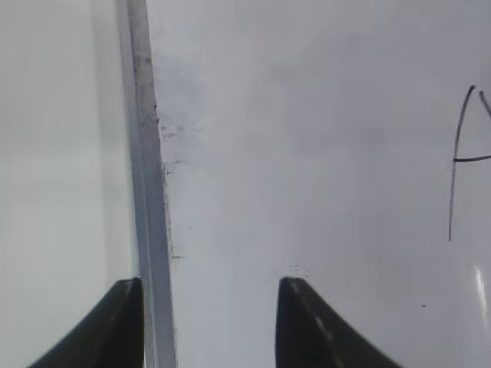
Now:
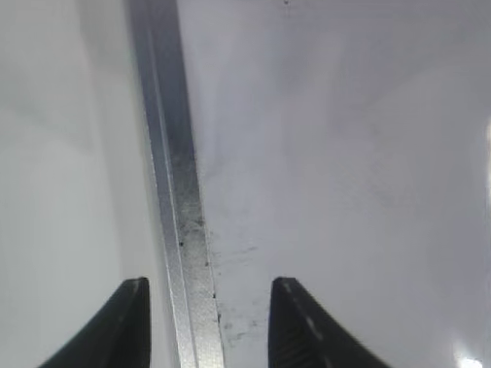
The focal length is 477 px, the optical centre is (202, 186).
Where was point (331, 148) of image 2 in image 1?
[233, 37]
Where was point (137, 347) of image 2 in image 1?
on the gripper
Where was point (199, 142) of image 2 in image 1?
[151, 23]
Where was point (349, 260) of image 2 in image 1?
[247, 106]
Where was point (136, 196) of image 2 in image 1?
[111, 50]
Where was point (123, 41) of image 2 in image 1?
out of view
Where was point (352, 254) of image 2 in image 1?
[249, 103]
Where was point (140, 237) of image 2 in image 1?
[111, 75]
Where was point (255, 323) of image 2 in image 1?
[183, 137]
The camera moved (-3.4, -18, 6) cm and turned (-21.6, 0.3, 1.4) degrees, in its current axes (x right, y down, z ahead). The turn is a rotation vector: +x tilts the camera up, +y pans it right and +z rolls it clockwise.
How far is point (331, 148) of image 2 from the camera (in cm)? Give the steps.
In image 1: (233, 37)
Lens distortion: small
Corrected for the turn = (233, 37) rotated by (21.6, -0.3, -1.4) degrees = (230, -200)
Shift in y = -200 - 148 = -348 px
Pixels from centre = -200 - 186 = -386 px
Depth = (focal length · move down - pixels from centre · move ahead) / shift = (477 · (-18) - (-386) · 6) / (-348) = (-8586 - (-2316)) / (-348) = -6270 / (-348) = 18.0 cm
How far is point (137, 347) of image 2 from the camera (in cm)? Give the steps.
In image 1: it moves with the camera, so can't triangulate
Depth ≈ 9.9 cm
